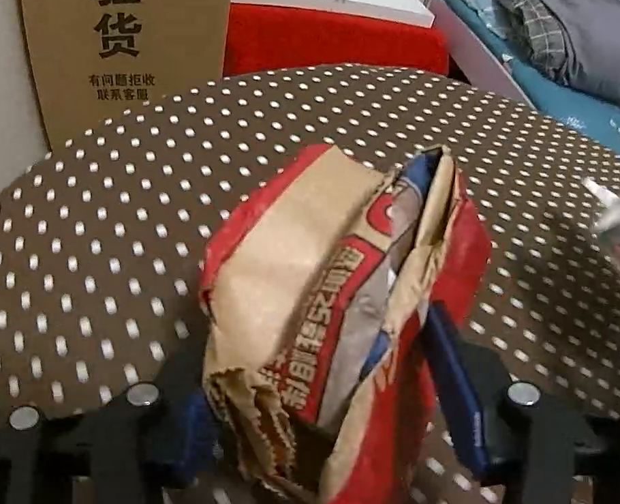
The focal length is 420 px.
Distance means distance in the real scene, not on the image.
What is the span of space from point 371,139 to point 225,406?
0.540 feet

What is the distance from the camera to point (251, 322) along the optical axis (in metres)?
0.095

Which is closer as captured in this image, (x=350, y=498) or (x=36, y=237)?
(x=350, y=498)

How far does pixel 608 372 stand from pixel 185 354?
182 mm

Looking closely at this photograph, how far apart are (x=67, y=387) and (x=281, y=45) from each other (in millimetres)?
1220

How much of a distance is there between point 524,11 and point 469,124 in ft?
3.560

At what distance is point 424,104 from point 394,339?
0.192 m

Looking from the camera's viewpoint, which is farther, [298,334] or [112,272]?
[112,272]

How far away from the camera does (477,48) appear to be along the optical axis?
1.136m

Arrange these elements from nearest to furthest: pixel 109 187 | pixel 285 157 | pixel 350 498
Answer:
pixel 350 498
pixel 109 187
pixel 285 157

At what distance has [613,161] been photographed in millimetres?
264

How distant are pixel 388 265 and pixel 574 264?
0.147 meters

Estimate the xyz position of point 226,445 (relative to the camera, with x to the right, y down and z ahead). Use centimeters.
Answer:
(-2.6, 5.9, 11.7)

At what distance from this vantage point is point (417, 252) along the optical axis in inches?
4.23

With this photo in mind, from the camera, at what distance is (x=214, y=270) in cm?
10.1

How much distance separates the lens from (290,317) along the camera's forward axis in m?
0.098

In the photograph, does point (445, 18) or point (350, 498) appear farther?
point (445, 18)

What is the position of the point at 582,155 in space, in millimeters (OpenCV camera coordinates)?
(201, -66, 256)

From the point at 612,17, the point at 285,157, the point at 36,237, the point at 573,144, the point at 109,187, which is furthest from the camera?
the point at 612,17

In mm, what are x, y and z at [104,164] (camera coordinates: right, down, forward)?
(-93, -37, 169)

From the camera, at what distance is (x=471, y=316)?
16.2cm

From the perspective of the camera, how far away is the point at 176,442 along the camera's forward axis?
2.79 inches

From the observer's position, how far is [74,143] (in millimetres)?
172
